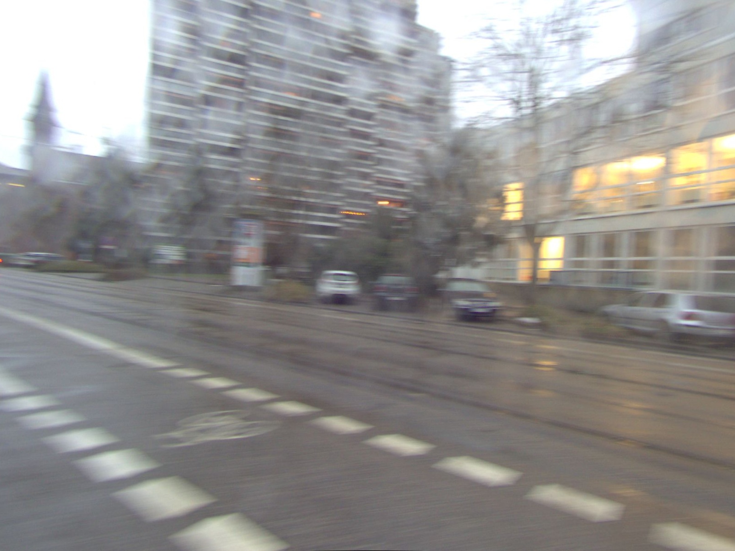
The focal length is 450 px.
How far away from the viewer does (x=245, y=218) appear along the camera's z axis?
2218 centimetres

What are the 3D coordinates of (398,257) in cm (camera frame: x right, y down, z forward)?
(173, -96, 2586)

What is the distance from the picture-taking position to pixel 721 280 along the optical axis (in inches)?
746

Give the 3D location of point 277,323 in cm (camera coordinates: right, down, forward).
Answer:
(-212, 110, 1066)

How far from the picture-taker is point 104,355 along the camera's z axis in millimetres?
6750

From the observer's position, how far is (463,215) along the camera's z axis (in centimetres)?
2144

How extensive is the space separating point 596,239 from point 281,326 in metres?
20.5

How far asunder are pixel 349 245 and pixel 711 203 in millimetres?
19155

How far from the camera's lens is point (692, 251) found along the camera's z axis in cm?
2010

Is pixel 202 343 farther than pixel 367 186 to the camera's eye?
No

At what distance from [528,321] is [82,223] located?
185 ft

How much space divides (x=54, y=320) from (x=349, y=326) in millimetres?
6213

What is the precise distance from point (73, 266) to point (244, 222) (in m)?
28.7

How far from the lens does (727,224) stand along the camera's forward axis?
21.0m

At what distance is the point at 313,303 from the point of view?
1832 centimetres

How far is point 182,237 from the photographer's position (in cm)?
5680

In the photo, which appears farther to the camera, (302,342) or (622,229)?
(622,229)

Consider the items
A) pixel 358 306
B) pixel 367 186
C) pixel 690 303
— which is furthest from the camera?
pixel 367 186

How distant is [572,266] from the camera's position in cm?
2643

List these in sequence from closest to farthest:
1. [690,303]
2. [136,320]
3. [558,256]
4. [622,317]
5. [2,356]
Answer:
[2,356] < [136,320] < [690,303] < [622,317] < [558,256]

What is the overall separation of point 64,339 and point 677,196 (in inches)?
941

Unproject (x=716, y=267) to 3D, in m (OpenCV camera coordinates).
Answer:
(14.88, -0.31, 19.23)
